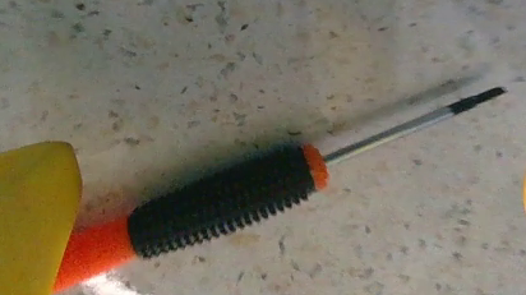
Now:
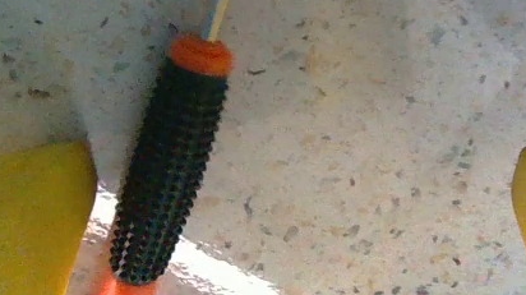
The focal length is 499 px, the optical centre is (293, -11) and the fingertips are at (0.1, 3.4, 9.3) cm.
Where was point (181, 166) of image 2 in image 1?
[224, 209]
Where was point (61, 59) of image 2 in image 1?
[151, 116]
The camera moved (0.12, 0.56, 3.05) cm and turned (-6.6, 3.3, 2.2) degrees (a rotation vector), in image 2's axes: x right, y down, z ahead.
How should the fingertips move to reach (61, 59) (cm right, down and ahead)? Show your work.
Same point in image 1: (151, 116)
Lens distortion: small
Corrected for the turn = (151, 116) rotated by (6.6, -3.3, -2.2) degrees = (127, 64)
Disparity in x = 127 - 61 = 66 px
Pixels from centre = 127 - 293 = -166 px
Depth = (focal length · move right - pixels from centre · move ahead) / disparity = (499 · 0.12 - (-166) · 3.05) / 66 = (59.88 - (-506.3)) / 66 = 566.18 / 66 = 8.6 cm
Right of the camera = (x - centre x) · depth / focal length = (61 - 293) · 8.6 / 499 = -4.0 cm
Down from the camera = (y - centre y) · depth / focal length = (59 - (-11)) · 8.6 / 499 = 1.2 cm
From the fingertips = (right, down, depth) - fingertips = (-4.0, 1.2, 8.6) - (0.1, 3.4, 9.3) = (-4.1, -2.2, -0.7) cm
Is that point where the fingertips would close? no
